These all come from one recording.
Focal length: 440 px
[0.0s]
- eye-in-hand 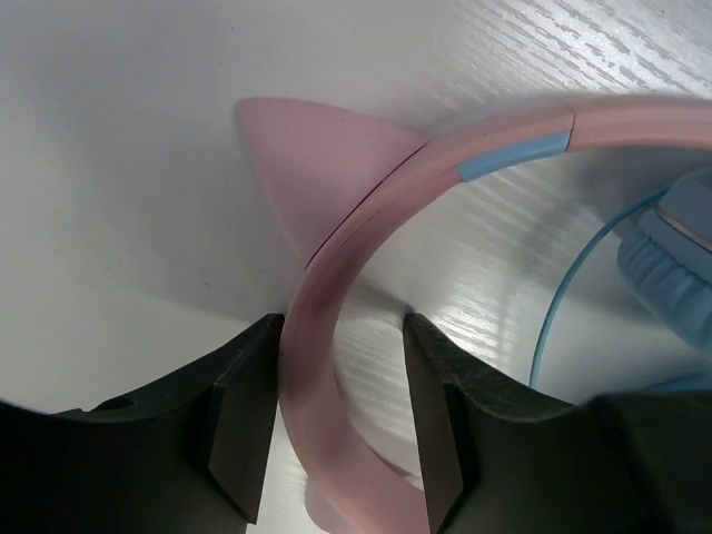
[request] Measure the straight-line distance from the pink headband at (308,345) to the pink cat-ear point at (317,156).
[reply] Approximately 5.8 cm
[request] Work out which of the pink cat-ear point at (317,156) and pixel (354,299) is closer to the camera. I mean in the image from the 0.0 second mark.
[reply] The pink cat-ear point at (317,156)
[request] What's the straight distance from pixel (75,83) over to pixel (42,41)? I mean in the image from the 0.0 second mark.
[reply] Approximately 1.1 cm
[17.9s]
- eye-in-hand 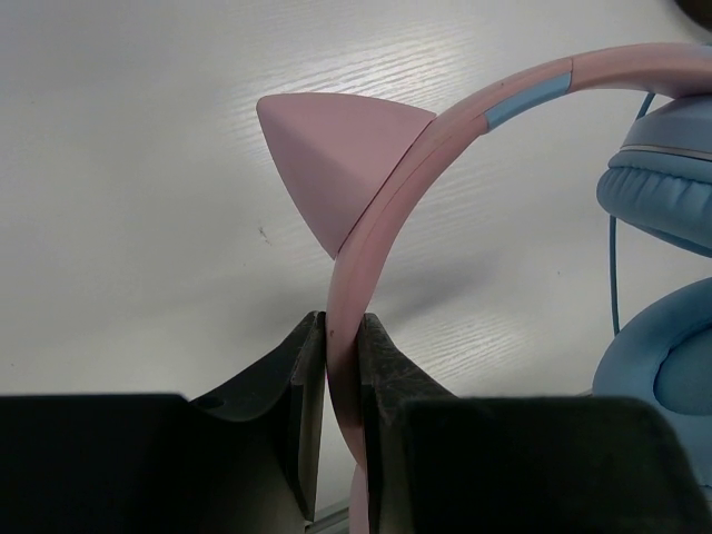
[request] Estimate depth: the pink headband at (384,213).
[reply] Approximately 11.4 cm
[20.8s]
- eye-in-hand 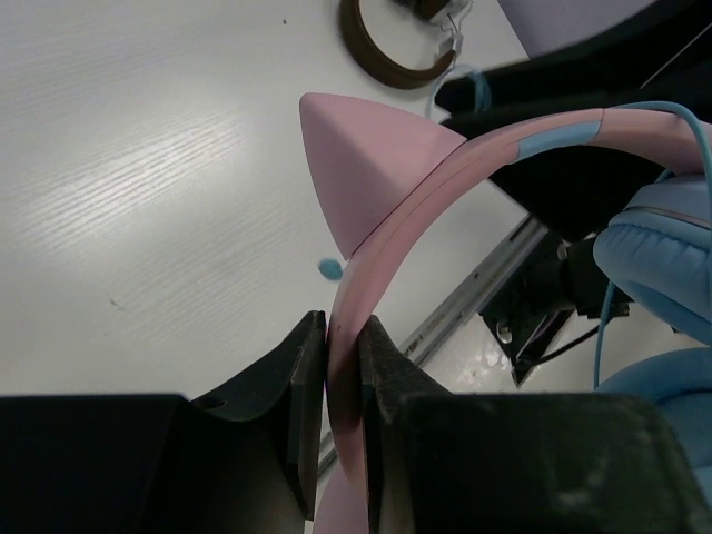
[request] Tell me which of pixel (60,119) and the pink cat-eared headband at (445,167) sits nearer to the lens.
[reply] The pink cat-eared headband at (445,167)
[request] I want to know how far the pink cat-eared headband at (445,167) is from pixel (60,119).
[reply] Approximately 33.8 cm
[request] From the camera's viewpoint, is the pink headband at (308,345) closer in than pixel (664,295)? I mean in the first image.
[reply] No
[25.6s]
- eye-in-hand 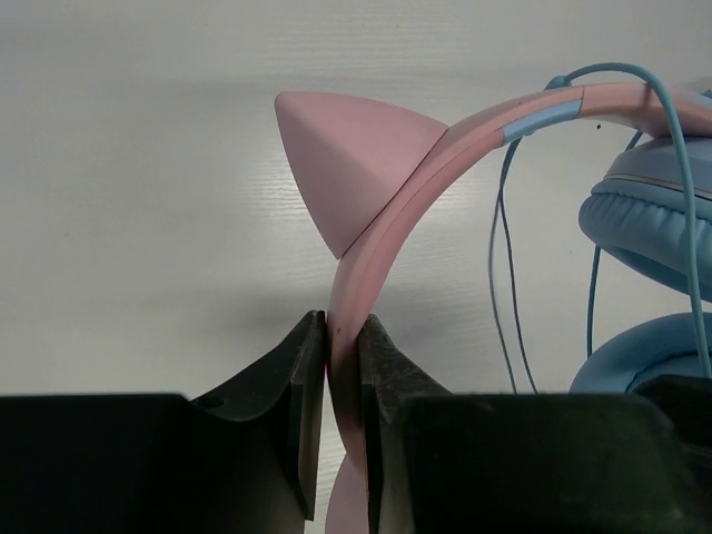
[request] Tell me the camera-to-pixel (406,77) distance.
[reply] Approximately 31.9 cm
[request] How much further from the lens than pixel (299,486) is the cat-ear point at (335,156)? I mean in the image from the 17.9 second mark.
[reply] Approximately 3.0 cm
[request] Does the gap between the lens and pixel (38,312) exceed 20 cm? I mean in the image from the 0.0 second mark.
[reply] No
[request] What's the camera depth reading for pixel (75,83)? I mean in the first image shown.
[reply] Approximately 11.6 cm
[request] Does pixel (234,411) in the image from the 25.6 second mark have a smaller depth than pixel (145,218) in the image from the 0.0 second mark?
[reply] Yes
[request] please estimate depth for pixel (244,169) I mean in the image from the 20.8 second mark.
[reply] Approximately 39.6 cm
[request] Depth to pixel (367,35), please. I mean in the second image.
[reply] Approximately 28.6 cm
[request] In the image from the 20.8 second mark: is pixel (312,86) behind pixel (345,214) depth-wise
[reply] Yes
